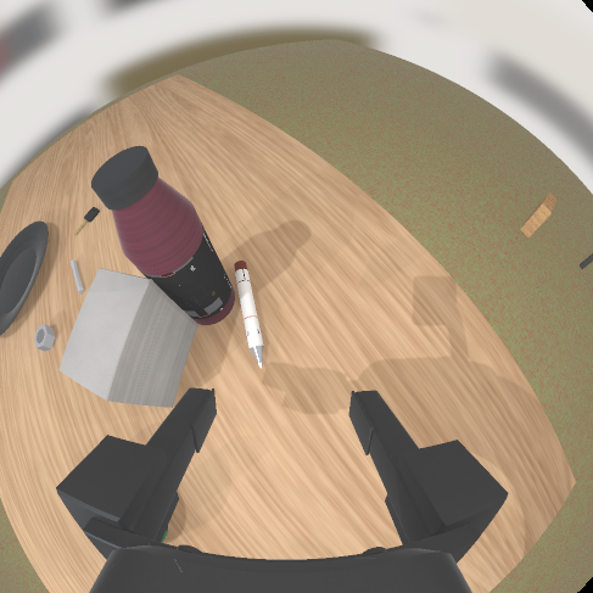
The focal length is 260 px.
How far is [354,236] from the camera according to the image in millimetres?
238

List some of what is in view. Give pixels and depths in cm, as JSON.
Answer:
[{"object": "key", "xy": [88, 218], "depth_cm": 26.2}, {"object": "bottle", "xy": [163, 235], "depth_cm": 10.9}, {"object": "marker", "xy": [249, 311], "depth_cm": 19.7}, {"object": "nut", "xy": [48, 337], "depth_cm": 18.5}, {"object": "plate", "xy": [14, 278], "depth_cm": 22.8}, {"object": "box", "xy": [129, 341], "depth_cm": 11.8}]

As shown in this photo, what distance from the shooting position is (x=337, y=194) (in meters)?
0.26

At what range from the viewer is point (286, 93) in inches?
74.35

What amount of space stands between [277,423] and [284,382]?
31 millimetres

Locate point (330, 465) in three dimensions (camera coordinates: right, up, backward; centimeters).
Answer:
(2.5, -12.2, -15.8)

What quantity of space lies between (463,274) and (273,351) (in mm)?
1204

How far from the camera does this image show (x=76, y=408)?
0.17 metres

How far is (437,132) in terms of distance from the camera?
5.350ft

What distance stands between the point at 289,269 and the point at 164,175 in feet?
0.75

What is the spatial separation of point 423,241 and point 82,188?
1.29 m

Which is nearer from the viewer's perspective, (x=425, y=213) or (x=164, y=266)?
(x=164, y=266)

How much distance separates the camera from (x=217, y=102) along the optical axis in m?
0.39

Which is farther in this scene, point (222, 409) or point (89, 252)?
point (89, 252)

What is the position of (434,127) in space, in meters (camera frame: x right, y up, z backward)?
(1.193, 1.443, -1.666)

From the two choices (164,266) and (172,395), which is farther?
(172,395)

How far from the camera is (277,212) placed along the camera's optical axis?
0.25 m

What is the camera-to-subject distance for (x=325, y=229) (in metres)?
0.24
